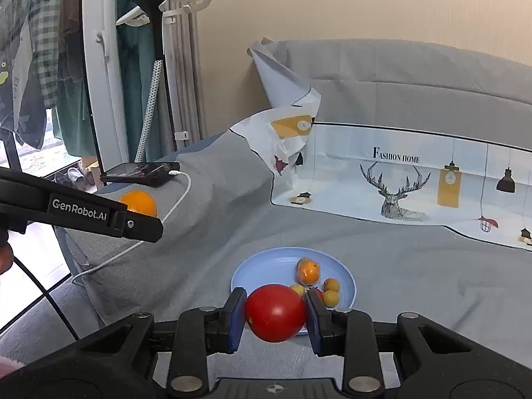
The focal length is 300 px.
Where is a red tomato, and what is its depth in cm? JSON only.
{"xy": [275, 312], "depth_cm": 12.3}
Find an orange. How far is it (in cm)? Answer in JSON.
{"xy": [141, 202], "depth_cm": 21.0}
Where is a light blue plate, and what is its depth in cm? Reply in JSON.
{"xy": [271, 266], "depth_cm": 52.7}
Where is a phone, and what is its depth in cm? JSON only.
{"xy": [148, 173], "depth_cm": 47.6}
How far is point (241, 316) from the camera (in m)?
0.115
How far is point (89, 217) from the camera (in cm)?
14.6
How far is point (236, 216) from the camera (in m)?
0.608
